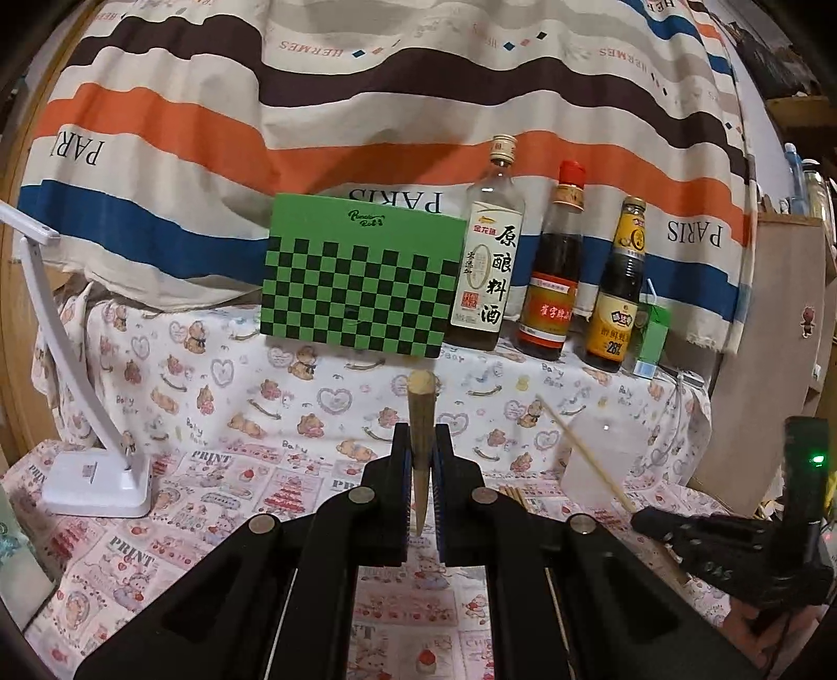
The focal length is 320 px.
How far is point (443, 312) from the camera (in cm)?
28.9
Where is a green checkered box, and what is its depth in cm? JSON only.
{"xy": [359, 274], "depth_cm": 27.0}
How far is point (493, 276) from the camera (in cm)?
33.6
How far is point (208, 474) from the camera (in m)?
0.266
